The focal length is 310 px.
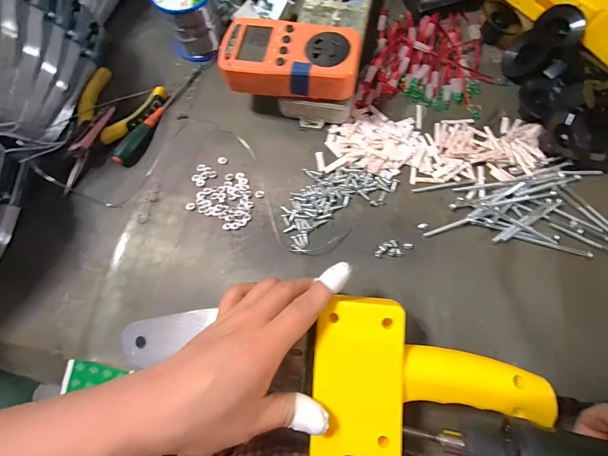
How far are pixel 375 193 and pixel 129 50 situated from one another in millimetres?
348

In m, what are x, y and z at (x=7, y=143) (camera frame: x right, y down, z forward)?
(-0.300, -0.086, 0.317)

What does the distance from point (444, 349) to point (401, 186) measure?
0.154 meters

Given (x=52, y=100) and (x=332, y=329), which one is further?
(x=52, y=100)

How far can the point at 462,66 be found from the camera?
0.344 meters

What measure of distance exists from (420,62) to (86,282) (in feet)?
1.350

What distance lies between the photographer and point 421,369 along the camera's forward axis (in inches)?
8.49

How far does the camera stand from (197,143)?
0.334 meters

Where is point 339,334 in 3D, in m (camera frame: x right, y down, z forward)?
(0.025, 0.074, 0.217)

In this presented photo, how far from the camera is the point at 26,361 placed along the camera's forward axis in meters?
0.276

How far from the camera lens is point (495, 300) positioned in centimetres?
27.1

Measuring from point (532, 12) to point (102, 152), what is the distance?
498 millimetres

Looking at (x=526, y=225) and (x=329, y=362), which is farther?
(x=526, y=225)

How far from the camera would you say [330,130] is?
0.326 meters

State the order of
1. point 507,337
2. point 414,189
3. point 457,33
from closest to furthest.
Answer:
1. point 507,337
2. point 414,189
3. point 457,33

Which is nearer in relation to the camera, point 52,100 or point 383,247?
point 383,247

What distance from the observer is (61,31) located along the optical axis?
1.045 ft

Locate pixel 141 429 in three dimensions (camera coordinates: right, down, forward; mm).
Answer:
(-82, 101, 159)

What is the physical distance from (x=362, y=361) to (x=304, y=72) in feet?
0.797

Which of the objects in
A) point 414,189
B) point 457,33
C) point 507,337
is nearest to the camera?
point 507,337

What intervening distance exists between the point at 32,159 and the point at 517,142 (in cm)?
49.3

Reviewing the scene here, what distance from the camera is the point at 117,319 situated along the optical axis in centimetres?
27.6

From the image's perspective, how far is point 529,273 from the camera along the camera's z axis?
0.906 ft
